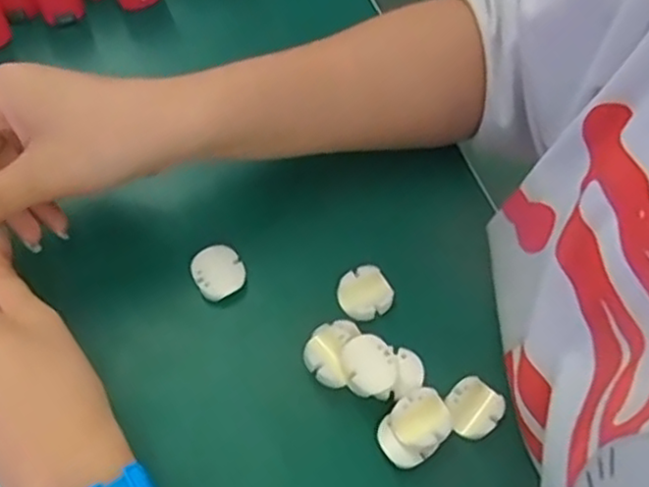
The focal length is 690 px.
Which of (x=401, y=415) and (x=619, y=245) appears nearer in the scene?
(x=619, y=245)

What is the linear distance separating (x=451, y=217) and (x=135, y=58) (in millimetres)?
232

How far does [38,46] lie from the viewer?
43.6 cm

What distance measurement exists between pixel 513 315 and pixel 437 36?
15.1cm

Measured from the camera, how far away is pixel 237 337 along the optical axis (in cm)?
35.0

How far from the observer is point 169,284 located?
14.18 inches

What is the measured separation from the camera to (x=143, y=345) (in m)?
0.341

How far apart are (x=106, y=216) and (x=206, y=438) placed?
12.9 centimetres

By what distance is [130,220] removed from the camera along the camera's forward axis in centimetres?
37.1

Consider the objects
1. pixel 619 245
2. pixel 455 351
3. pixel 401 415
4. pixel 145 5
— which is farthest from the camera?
pixel 145 5

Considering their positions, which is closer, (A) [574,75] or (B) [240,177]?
(A) [574,75]

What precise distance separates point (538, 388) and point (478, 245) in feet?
0.330

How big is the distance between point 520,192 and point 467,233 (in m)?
0.047

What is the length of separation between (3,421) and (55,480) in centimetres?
2.9

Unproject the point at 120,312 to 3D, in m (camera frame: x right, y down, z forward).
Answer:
(-0.104, 0.035, 0.348)

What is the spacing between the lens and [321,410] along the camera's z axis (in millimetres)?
336

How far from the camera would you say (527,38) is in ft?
1.131

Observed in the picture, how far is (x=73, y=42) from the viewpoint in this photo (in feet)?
1.456

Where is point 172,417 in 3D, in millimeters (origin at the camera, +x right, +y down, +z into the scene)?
(-73, 84, 330)

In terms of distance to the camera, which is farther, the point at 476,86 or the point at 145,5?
the point at 145,5

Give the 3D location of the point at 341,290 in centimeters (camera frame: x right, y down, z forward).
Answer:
(0.8, 2.4, 35.6)

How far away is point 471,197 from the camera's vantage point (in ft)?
1.308

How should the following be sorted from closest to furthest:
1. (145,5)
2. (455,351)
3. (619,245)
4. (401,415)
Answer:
(619,245) < (401,415) < (455,351) < (145,5)
